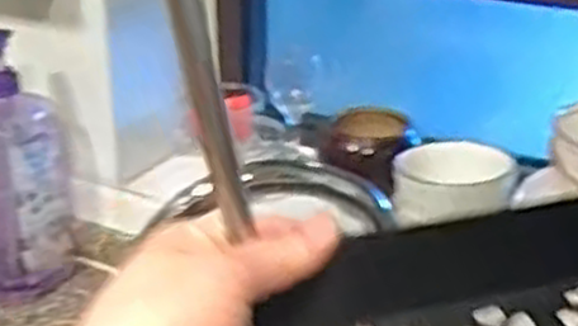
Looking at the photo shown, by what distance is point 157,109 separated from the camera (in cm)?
113.3

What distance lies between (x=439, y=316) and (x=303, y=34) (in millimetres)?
827

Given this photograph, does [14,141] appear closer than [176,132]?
Yes

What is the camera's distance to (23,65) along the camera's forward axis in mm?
1115

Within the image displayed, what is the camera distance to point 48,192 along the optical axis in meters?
1.07

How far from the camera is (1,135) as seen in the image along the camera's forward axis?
1.02 metres

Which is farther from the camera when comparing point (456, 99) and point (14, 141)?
point (456, 99)

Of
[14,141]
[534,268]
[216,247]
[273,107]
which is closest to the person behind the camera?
[216,247]

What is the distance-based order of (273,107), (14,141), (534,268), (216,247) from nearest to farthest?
(216,247)
(534,268)
(14,141)
(273,107)

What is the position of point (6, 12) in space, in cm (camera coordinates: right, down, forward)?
(-31.5, -16.8, 108.5)

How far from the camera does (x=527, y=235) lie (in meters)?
0.40

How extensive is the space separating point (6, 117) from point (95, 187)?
15.3 cm

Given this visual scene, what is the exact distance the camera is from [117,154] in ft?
3.74

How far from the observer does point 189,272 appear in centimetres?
36.2

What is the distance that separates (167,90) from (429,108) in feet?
1.06

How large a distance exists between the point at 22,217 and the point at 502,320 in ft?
2.54

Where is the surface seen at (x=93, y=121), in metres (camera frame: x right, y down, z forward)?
(-0.229, -0.049, 1.144)

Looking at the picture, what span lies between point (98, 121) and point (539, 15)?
506 mm

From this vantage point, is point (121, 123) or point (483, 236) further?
point (121, 123)

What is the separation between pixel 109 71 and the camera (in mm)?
1118

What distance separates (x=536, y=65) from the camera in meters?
1.08

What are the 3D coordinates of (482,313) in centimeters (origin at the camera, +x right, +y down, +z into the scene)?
(7.8, 6.1, 40.2)

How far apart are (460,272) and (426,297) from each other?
0.02 m
